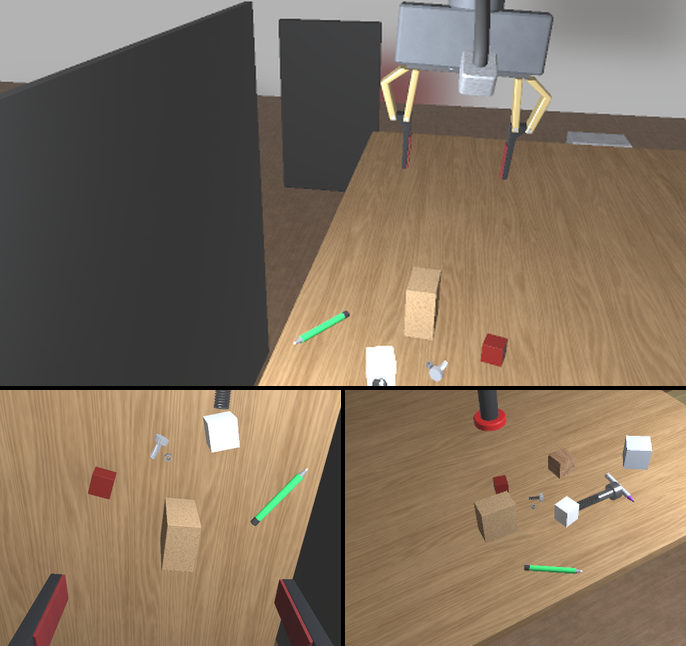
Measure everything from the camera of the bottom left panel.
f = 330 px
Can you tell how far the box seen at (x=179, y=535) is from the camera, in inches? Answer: approx. 16.4 in
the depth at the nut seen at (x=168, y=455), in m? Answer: approx. 0.443 m
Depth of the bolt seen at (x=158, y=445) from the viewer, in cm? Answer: approx. 42.9 cm
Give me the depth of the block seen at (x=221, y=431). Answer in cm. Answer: approx. 39.4 cm
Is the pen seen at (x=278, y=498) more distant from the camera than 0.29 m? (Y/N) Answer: Y
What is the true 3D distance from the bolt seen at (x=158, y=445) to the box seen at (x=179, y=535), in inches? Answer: approx. 4.7 in
